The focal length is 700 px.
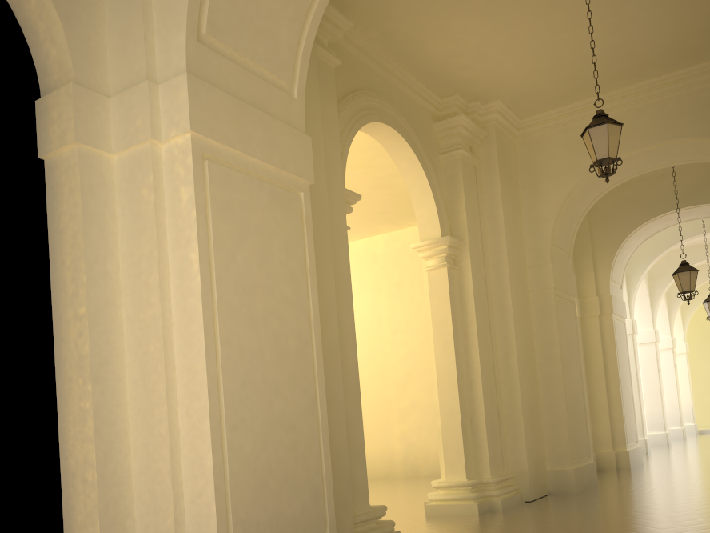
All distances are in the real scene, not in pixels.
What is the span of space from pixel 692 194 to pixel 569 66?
6.13m

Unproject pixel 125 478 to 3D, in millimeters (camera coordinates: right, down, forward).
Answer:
(-1645, 1505, 4891)

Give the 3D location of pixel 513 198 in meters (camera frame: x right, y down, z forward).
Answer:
(2.78, -1.17, 12.52)

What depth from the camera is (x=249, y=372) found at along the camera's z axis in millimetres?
5191

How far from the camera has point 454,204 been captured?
11.6 m

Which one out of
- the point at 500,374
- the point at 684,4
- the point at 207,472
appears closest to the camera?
the point at 207,472

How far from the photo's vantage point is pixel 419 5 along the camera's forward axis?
9370mm

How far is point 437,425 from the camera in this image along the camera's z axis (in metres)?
11.1

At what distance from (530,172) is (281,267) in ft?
26.7

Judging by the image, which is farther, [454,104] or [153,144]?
[454,104]

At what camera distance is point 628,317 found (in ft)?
67.9

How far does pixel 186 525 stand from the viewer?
473cm

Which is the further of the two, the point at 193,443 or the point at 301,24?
the point at 301,24

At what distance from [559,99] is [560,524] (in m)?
7.15

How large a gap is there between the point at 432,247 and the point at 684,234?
12357 mm

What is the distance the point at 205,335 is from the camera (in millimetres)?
4887

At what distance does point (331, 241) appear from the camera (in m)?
7.91

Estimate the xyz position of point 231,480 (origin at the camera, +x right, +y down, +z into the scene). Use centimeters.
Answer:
(-87, 150, 479)

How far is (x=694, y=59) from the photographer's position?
11224 millimetres

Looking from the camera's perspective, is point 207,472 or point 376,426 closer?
point 207,472

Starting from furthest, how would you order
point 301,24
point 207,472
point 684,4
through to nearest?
point 684,4, point 301,24, point 207,472

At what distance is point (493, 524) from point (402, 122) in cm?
587

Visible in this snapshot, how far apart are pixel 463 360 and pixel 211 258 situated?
6610 mm
